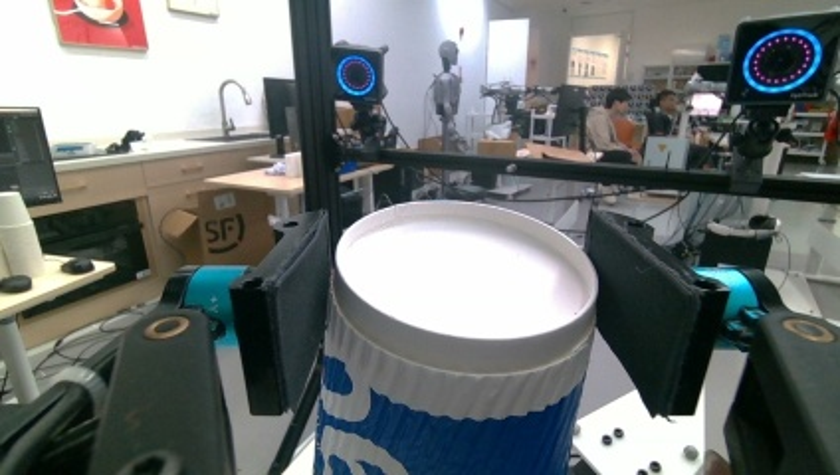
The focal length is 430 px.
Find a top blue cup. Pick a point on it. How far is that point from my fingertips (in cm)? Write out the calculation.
Where the fingertips would meet: pixel (456, 265), depth ≈ 11.4 cm
Top blue cup: pixel (460, 327), depth ≈ 7.7 cm
Ahead = object depth − fingertip depth = 7.7 − 11.4 = -3.7 cm
Right of the fingertips ≈ -0.2 cm
Down from the fingertips ≈ 0.9 cm
Straight-line distance = √(ahead² + right² + down²) = √((-3.7)² + (-0.2)² + 0.9²) = 3.8 cm
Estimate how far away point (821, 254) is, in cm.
271.4
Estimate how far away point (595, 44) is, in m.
4.667
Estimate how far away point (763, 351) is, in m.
0.063
